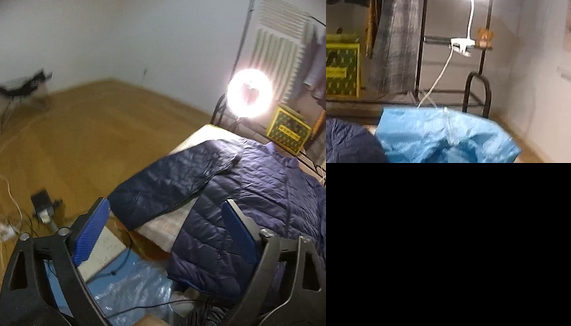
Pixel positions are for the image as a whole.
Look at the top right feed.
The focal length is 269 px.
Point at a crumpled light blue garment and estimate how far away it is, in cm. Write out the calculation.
Position in the image: (447, 153)
Endpoints: (381, 145), (514, 160)
Size in the image = √((514 - 381)² + (160 - 145)²) = 134 px
Actual size ≈ 31.7 cm
Depth = focal length × actual size / size in the image = 269 × 31.7 / 134 = 63.6 cm
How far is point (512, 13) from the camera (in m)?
1.699
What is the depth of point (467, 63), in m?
1.816
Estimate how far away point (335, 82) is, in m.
1.258
